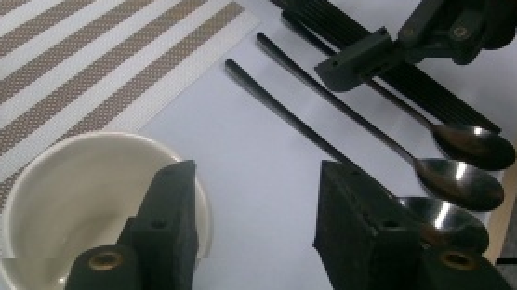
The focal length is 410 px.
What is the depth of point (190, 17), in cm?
26.9
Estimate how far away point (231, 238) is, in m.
0.20
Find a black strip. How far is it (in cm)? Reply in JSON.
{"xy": [333, 23], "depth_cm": 30.1}
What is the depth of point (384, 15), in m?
0.33
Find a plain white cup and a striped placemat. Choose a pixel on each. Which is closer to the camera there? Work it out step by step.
Plain white cup: at (80, 186), depth ≈ 15.2 cm
Striped placemat: at (92, 25), depth ≈ 24.3 cm
Comparison: 15.2 < 24.3
Answer: plain white cup
